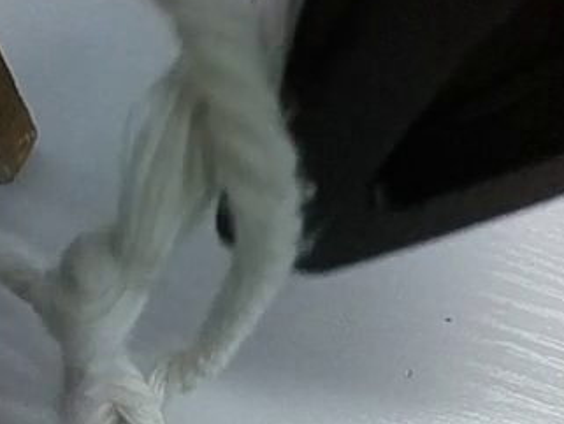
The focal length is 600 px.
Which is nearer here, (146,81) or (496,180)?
(496,180)

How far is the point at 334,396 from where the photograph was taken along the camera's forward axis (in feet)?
0.358

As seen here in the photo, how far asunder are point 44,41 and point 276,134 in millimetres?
111

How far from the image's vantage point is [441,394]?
110 millimetres

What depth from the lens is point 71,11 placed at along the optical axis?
14.4 centimetres

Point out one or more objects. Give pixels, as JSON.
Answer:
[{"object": "white knotted cord", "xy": [211, 116]}]

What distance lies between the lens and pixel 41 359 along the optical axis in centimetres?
10.8

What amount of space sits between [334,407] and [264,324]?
2.1 centimetres

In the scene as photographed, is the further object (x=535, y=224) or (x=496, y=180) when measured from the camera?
(x=535, y=224)

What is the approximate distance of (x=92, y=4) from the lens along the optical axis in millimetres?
145

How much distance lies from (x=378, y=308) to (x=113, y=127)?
2.75 inches

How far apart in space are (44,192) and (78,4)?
0.184ft

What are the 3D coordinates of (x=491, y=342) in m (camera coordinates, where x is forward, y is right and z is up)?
(0.115, 0.043, -0.026)

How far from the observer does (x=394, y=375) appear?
11.1cm

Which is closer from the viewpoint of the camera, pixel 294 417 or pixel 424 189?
pixel 424 189

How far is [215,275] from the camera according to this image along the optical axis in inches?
4.62

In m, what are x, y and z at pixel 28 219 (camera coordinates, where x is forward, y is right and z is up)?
(0.120, -0.054, -0.002)

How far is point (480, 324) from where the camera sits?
0.116m
